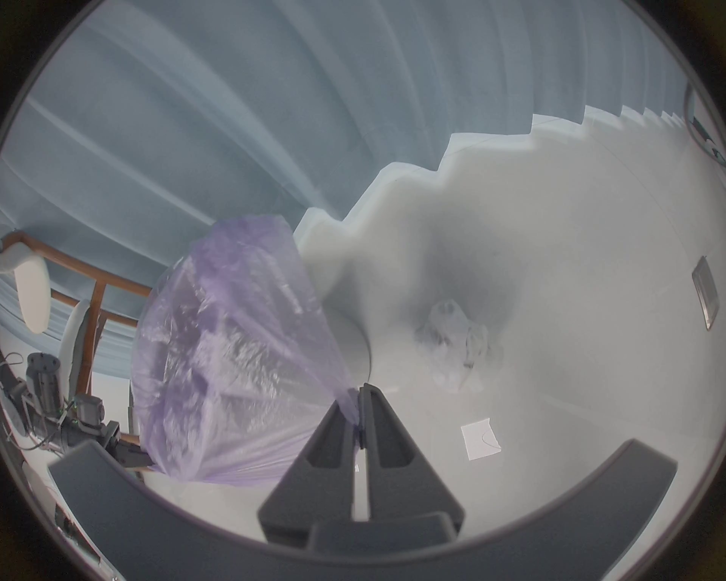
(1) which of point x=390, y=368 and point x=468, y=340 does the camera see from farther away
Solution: point x=390, y=368
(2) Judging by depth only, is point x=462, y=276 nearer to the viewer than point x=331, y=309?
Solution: Yes
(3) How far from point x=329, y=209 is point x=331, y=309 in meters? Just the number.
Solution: 0.190
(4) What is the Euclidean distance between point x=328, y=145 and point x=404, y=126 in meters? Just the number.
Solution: 0.132
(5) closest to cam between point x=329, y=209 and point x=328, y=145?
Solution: point x=328, y=145
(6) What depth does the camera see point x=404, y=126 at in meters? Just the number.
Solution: 0.262
